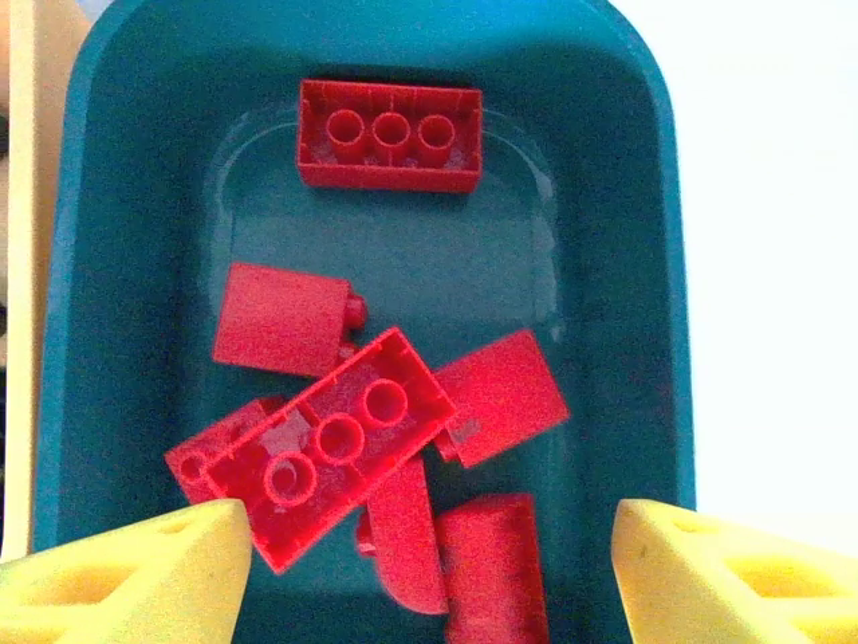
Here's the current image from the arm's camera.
Exercise: find the lateral displacement from the fingertips to the teal container at 630,269.
Right by 61 millimetres.
how far forward must the claw go to be level with the teal container at 630,269
About 83 millimetres.
